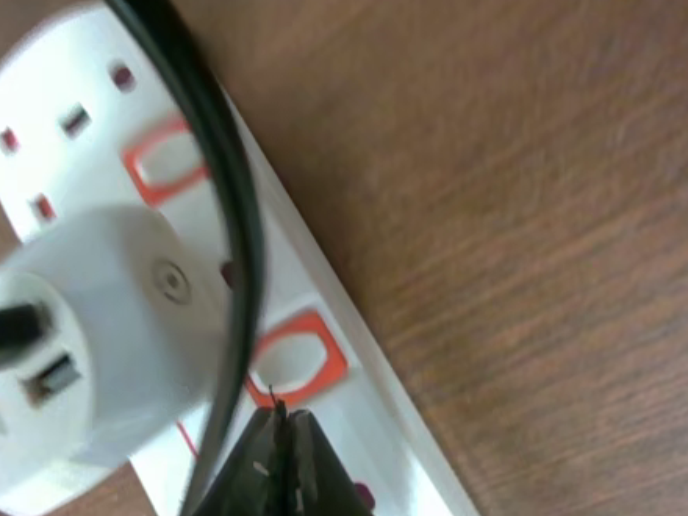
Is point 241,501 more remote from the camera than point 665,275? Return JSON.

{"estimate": false}

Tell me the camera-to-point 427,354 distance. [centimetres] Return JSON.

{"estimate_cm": 12.7}

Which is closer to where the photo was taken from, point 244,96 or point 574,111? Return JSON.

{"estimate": "point 574,111"}

